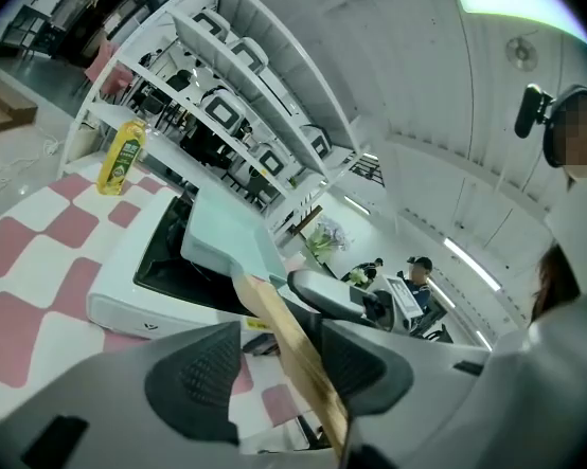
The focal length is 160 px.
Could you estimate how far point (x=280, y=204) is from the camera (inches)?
78.3
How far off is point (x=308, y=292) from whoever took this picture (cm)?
13.8
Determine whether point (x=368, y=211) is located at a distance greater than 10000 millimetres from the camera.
Nope.
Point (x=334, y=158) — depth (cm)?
194.5
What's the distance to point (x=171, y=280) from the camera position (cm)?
14.5
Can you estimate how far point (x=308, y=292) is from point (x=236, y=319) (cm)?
10.6
